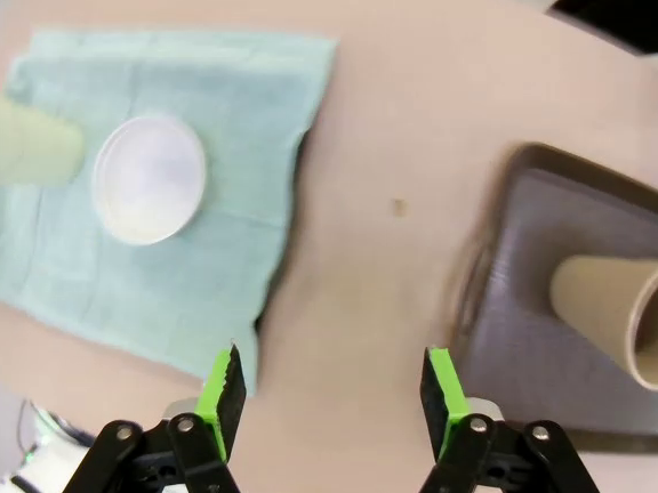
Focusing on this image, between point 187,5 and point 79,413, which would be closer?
point 187,5

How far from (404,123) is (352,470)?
0.360m

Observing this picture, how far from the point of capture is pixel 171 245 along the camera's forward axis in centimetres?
39.2

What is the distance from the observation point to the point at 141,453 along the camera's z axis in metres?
0.089

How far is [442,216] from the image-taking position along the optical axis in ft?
1.221

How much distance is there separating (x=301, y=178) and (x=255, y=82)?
3.91 inches

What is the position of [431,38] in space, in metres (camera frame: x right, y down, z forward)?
(0.099, -0.202, 0.359)

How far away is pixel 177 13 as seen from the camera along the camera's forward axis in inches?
14.94

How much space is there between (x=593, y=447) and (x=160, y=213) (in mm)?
515

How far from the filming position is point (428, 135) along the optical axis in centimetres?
36.7

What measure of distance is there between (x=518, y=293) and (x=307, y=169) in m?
0.232

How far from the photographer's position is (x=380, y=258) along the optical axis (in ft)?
1.250

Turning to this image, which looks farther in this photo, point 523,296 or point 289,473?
point 289,473

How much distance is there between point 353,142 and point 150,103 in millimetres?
212

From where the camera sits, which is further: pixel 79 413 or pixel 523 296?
pixel 79 413

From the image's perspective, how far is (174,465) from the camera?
0.299ft

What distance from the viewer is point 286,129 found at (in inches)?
14.13

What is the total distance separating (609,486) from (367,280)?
0.420m

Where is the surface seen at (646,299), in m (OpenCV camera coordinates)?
(0.196, 0.032, 0.202)

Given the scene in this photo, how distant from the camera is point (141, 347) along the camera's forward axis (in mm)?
390

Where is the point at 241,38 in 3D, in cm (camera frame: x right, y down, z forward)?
(-8.7, -21.0, 37.6)
